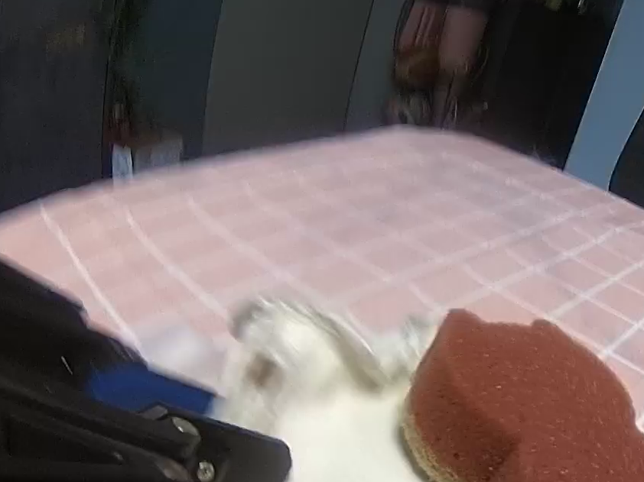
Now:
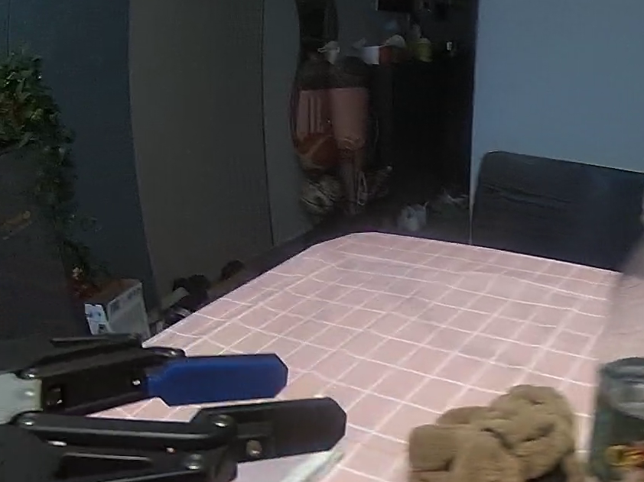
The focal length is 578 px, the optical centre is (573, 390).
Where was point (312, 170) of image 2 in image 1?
[404, 83]
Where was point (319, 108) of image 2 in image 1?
[430, 22]
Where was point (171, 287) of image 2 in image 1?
hidden
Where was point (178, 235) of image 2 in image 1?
[242, 107]
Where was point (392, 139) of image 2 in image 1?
[497, 77]
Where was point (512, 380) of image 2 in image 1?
out of view
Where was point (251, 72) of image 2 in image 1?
out of view
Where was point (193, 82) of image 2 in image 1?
out of view
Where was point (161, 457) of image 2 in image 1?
on the gripper
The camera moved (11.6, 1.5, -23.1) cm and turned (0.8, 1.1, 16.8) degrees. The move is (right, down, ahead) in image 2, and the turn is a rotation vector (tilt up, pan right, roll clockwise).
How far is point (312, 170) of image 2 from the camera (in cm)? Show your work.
In image 1: (404, 83)
Lens distortion: too large to triangulate
Depth by eye ≈ 253.3 cm
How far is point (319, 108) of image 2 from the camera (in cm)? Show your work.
In image 1: (430, 22)
Lens distortion: too large to triangulate
Depth by eye ≈ 251.0 cm
